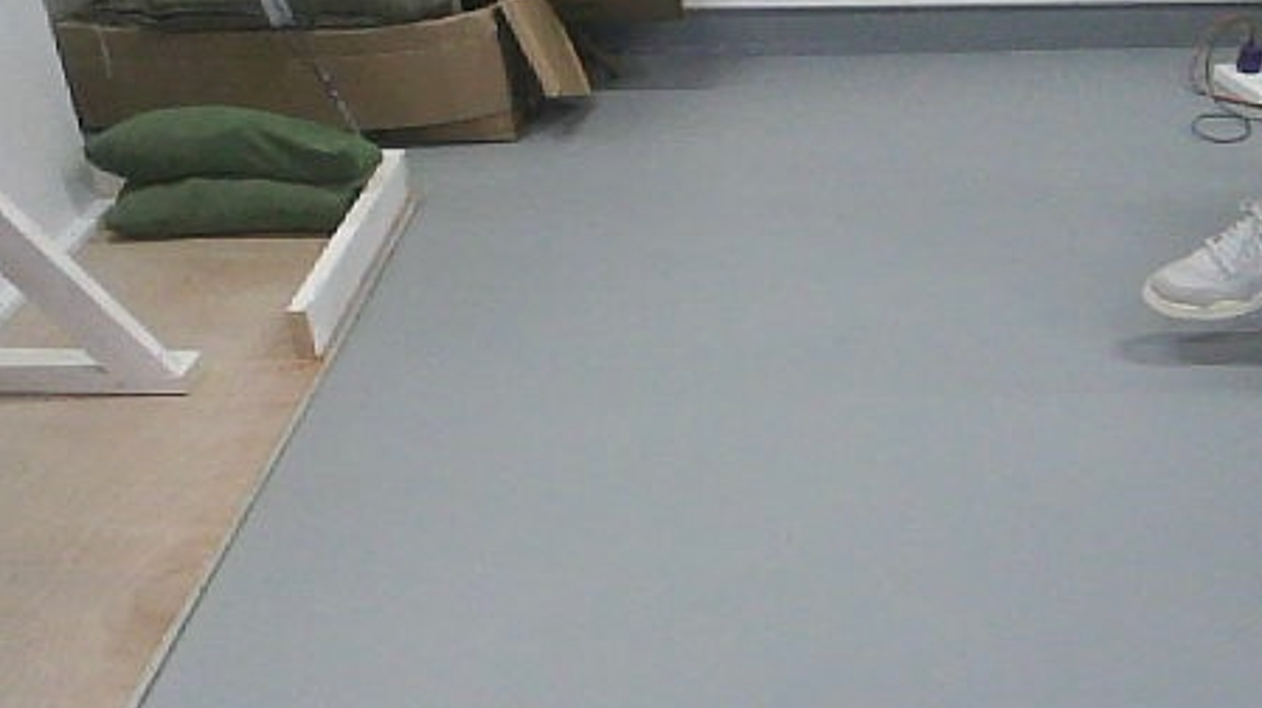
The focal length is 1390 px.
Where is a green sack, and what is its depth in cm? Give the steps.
Location: (209, 139)
Endpoints: (91, 143), (375, 147)
Apparent size = √((375 - 91)² + (147 - 143)²) = 284 px
Physical size ≈ 47.4 cm
Distance = focal length · physical size / apparent size = 1390 · 47.4 / 284 = 232.0 cm
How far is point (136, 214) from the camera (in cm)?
240.7
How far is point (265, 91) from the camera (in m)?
2.775
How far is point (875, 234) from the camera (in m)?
2.431
